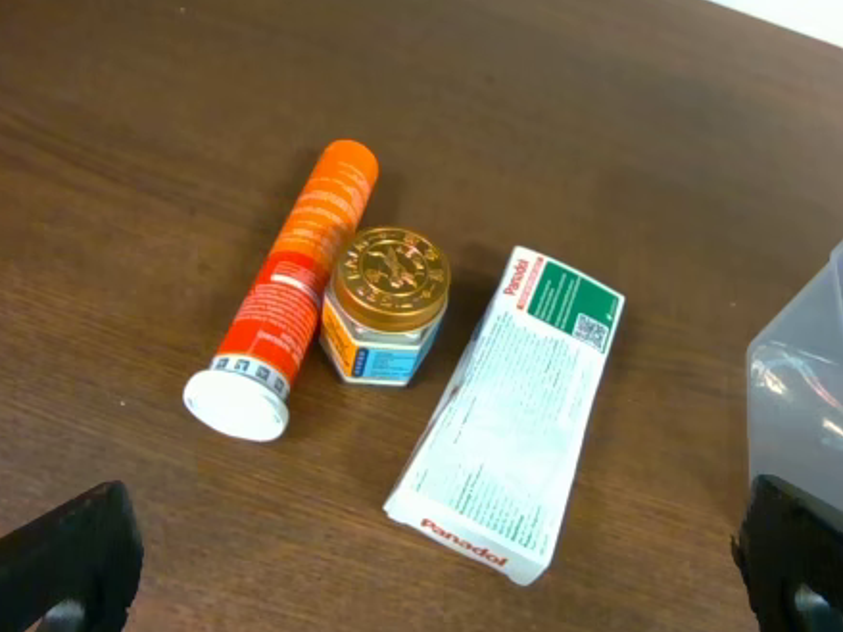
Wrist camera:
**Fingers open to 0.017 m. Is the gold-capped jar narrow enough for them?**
no

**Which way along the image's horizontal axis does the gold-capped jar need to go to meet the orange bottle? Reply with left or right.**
left

